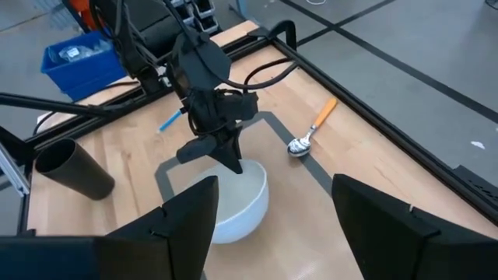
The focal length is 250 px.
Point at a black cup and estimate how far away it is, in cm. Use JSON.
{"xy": [64, 163], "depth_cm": 42.7}
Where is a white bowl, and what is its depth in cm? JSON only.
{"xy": [244, 195], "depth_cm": 42.4}
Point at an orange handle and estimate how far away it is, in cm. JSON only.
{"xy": [329, 107], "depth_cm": 55.9}
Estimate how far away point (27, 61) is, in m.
2.83
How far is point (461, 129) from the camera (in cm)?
141.6
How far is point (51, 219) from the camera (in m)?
0.52
